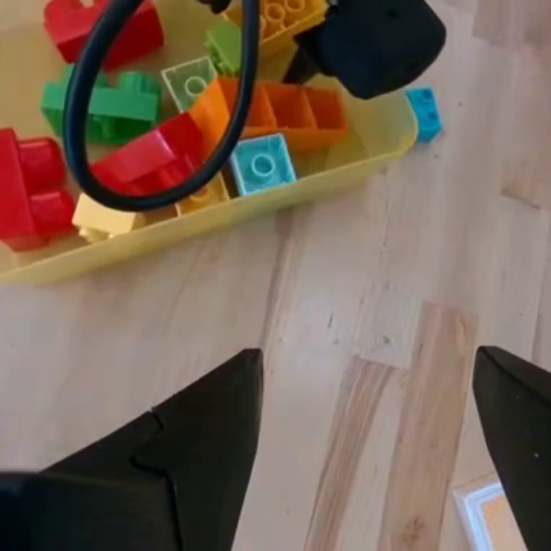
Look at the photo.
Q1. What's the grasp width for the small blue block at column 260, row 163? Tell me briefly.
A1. The real width of the small blue block at column 260, row 163 is roughly 3.5 centimetres.

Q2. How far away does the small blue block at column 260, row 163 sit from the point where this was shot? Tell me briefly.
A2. Measured from the camera, the small blue block at column 260, row 163 is 29.2 centimetres away.

